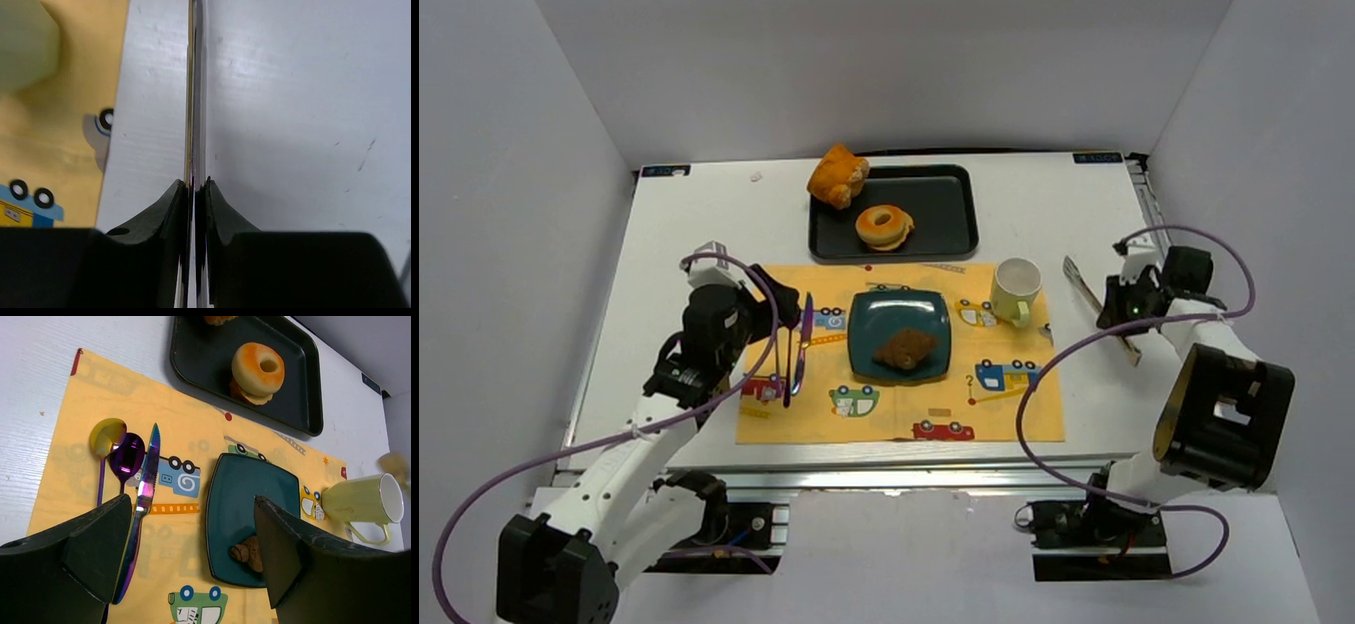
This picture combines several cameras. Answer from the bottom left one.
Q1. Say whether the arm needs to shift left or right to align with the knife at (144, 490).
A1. Left for the knife at (144, 490).

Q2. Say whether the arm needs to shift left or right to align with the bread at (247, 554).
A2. Right for the bread at (247, 554).

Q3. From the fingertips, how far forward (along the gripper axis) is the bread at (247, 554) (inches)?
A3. Estimated 1.8 inches.

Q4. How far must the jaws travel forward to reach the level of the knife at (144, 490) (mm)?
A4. The knife at (144, 490) is 95 millimetres ahead.

